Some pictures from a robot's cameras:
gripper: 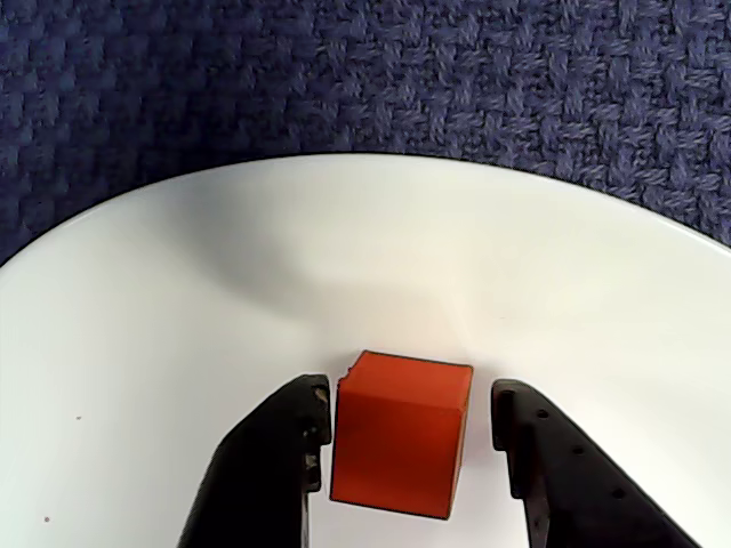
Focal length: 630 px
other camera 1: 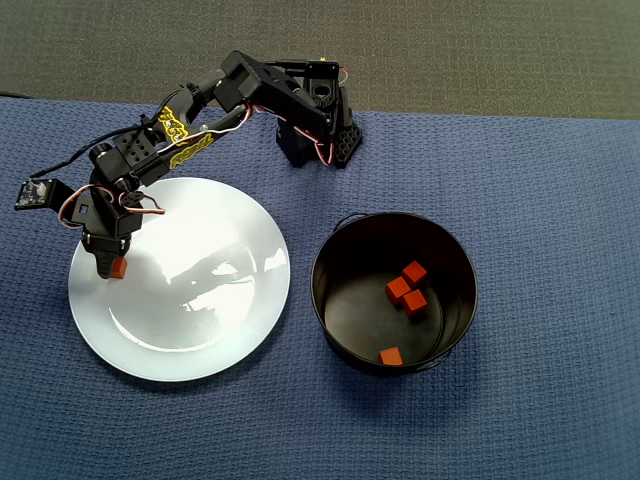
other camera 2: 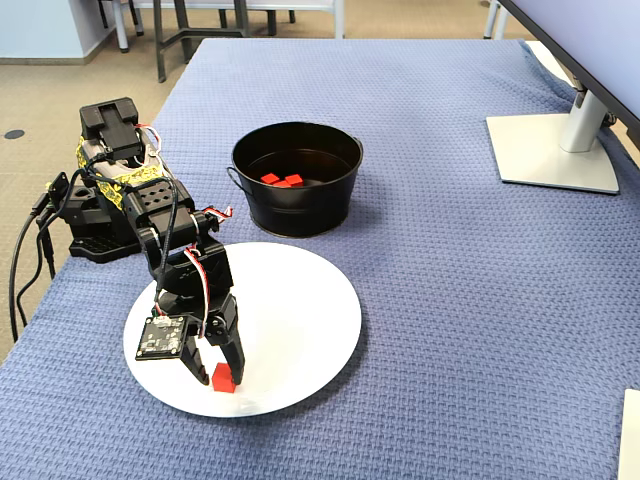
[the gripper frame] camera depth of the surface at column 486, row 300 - 5 inches
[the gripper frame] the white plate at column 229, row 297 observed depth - 5 inches
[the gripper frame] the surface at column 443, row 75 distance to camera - 4 inches
